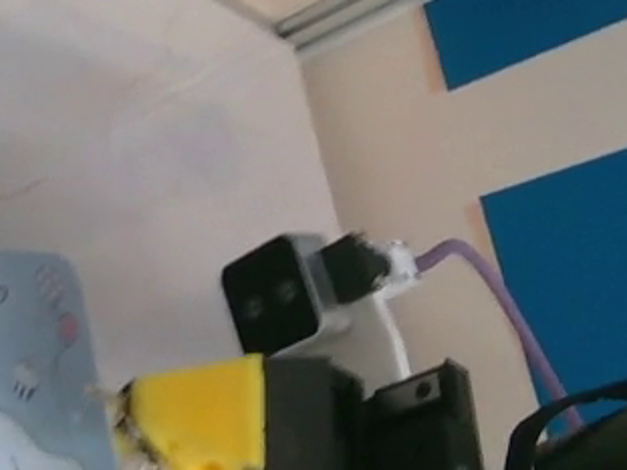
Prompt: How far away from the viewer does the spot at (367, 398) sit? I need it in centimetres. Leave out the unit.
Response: 29.3

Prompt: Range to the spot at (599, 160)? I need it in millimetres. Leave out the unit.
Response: 754

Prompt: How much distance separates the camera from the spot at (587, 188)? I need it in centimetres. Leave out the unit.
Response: 75.6

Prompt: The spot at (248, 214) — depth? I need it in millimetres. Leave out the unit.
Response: 647

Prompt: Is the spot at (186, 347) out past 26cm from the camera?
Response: yes

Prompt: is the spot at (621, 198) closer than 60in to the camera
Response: yes

